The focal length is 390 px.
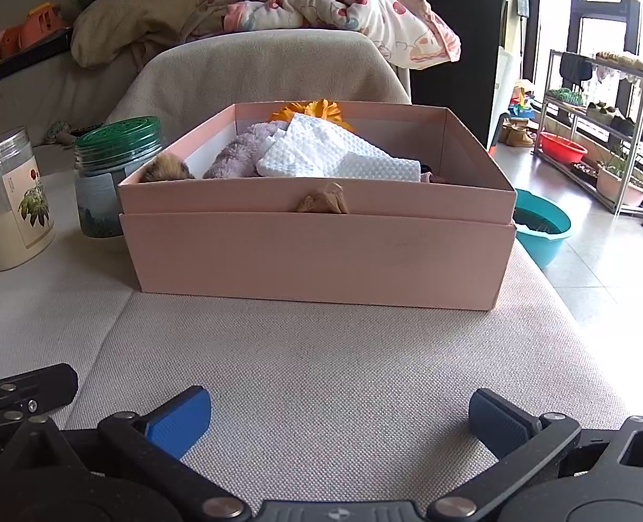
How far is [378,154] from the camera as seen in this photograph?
0.871 ft

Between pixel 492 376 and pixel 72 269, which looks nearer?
pixel 492 376

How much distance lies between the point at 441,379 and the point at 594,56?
2420 millimetres

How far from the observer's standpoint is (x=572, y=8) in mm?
2143

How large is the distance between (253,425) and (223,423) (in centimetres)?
1.3

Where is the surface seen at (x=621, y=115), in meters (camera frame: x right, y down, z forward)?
(1.570, -0.829, 1.547)

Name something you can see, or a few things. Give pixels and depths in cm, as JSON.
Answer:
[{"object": "white waffle cloth", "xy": [333, 156], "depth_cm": 23.9}, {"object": "pink box", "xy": [318, 253], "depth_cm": 19.2}, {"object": "shoe rack", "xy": [609, 116], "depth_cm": 156.6}, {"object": "purple fluffy cloth", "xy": [240, 147], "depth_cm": 22.0}]

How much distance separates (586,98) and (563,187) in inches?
28.51

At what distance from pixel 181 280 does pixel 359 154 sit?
13.2cm

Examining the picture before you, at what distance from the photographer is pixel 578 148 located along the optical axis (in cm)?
217.6

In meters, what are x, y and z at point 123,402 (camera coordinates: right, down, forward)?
(-0.090, 0.061, 0.153)

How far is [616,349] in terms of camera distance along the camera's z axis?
2.908 feet

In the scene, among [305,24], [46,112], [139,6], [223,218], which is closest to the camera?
[223,218]

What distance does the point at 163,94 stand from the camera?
15.08 inches

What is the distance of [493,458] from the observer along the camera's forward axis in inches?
4.99

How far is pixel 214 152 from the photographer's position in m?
0.31

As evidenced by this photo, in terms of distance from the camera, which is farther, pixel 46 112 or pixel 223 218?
pixel 46 112

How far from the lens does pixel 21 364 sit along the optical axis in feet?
0.55
